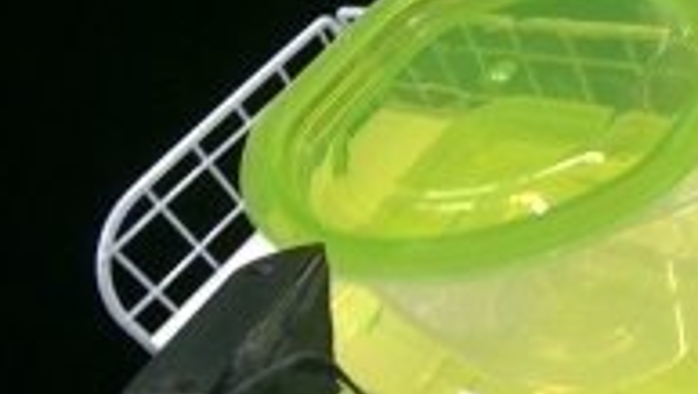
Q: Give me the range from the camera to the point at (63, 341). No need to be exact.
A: About 1.3 metres.
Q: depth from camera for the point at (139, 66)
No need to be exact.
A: About 1.2 metres.
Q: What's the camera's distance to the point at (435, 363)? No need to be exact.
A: About 0.2 metres.
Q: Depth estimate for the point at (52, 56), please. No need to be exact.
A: About 1.2 metres.
